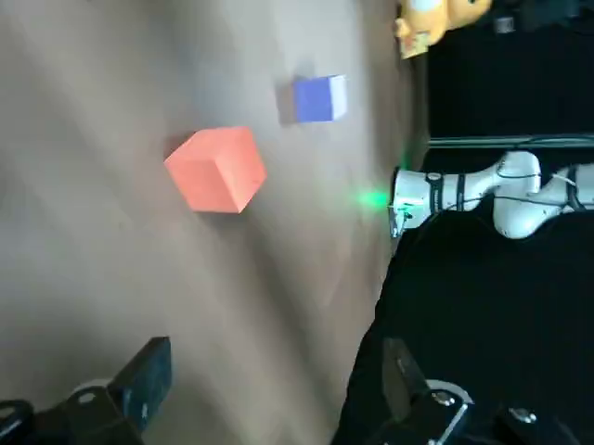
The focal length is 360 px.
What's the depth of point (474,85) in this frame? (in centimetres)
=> 148.8
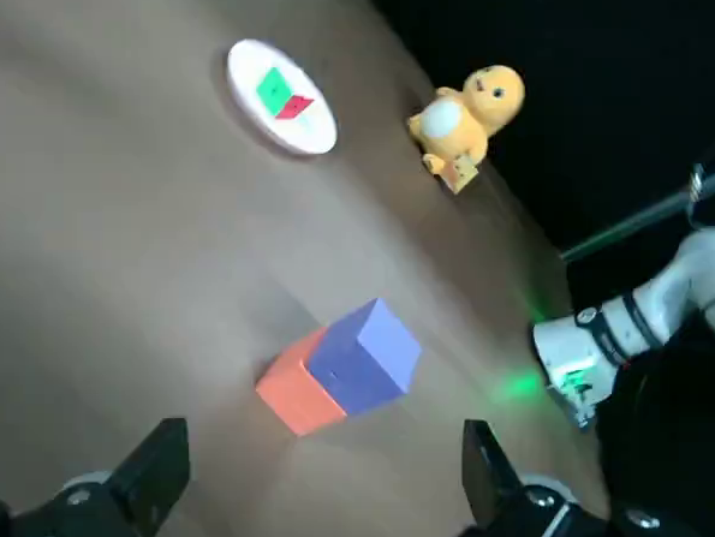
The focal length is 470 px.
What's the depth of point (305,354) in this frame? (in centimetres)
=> 38.6
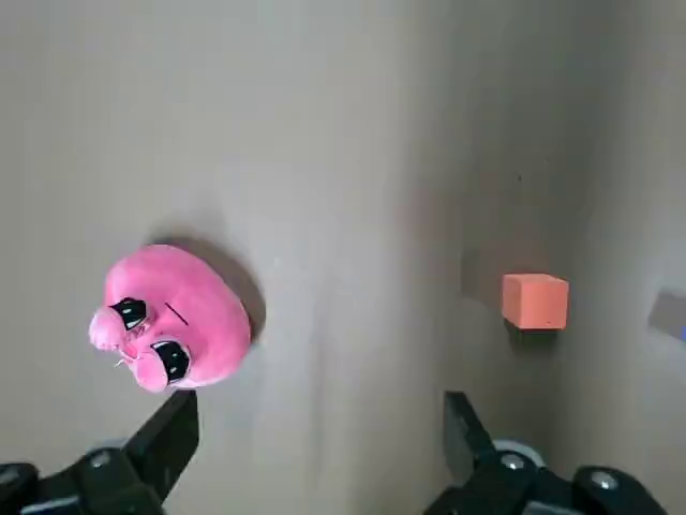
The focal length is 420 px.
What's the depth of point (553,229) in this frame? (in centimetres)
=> 57.3
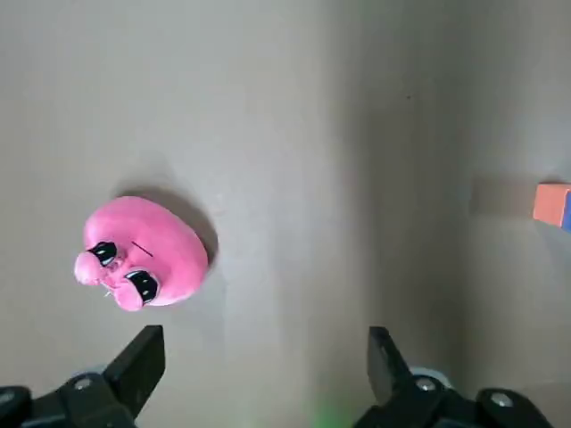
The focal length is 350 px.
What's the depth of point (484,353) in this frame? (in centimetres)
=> 66.0
